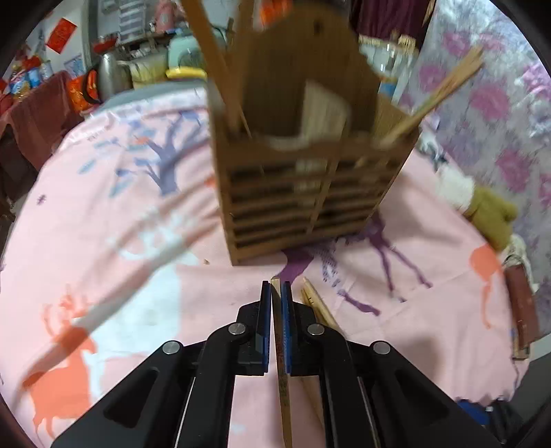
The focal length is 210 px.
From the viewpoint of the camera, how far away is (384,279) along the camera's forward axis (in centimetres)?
18.7

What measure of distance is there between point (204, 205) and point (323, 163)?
0.134m

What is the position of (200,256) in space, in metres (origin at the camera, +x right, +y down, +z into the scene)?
(-0.067, 0.019, 0.180)

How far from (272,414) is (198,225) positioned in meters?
0.178

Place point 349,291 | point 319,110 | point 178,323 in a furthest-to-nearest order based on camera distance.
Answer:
point 349,291 > point 178,323 > point 319,110

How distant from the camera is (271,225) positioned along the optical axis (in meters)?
0.158

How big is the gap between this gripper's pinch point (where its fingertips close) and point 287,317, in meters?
0.043

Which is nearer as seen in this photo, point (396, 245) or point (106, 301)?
point (106, 301)

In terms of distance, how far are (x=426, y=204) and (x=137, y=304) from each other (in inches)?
14.74

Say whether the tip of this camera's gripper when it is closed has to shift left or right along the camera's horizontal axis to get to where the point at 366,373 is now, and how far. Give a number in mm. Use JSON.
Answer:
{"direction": "right", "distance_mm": 32}

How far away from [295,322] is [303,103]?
0.452ft

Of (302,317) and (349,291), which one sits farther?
(349,291)

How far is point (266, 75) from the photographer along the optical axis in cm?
10.9

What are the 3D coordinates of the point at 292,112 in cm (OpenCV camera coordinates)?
(1.1, -8.8, 13.5)

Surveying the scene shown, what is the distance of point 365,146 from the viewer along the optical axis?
117mm

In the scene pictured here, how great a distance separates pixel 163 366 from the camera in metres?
0.053

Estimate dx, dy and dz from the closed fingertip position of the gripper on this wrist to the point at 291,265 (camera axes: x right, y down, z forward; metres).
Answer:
(0.013, -0.008, 0.051)

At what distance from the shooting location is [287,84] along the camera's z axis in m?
0.118

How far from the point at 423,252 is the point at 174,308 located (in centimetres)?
27.1

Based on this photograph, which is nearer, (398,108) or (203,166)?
(398,108)

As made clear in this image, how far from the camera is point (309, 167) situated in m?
0.123

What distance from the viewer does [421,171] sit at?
314mm

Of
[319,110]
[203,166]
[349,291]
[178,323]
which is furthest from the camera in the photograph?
[203,166]

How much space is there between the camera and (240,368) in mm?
66

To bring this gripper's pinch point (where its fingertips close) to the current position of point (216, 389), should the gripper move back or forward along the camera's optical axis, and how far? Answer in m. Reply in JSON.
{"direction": "back", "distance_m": 0.083}

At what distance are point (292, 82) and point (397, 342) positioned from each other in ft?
0.748

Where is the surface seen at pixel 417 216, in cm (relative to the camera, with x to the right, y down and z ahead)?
(19.1, -2.5, 24.1)
